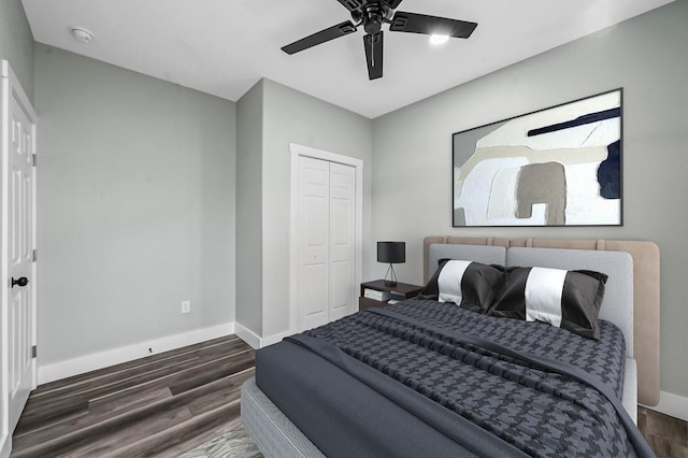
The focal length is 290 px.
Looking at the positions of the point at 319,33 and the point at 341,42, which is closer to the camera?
the point at 319,33

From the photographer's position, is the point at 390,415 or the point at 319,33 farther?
the point at 319,33

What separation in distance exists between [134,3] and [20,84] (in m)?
0.94

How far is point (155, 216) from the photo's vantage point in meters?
2.93

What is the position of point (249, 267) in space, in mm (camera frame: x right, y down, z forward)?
(-1037, 421, 3182)

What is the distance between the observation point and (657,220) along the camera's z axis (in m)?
2.01

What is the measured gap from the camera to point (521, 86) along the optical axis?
265 centimetres

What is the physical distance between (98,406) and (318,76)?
10.9ft

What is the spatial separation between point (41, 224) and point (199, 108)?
179 centimetres

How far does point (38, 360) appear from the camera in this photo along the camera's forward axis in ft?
7.70

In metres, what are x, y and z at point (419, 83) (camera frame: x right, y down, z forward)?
(0.80, -1.54, 3.06)

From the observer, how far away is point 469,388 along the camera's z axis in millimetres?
1188

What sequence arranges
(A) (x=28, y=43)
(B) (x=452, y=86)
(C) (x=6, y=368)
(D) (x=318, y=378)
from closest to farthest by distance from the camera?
1. (D) (x=318, y=378)
2. (C) (x=6, y=368)
3. (A) (x=28, y=43)
4. (B) (x=452, y=86)

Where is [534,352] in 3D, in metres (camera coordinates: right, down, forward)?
(1.01, 0.65, 1.52)

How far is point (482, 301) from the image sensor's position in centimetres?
224

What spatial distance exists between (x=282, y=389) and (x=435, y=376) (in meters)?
0.75

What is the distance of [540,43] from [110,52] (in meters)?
3.68

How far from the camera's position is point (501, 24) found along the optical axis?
86.1 inches

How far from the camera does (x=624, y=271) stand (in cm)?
200

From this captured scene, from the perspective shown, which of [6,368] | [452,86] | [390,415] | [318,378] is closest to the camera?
[390,415]

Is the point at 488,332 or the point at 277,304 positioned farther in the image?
the point at 277,304

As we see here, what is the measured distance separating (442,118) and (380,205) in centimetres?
132

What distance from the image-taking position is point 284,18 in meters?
2.16
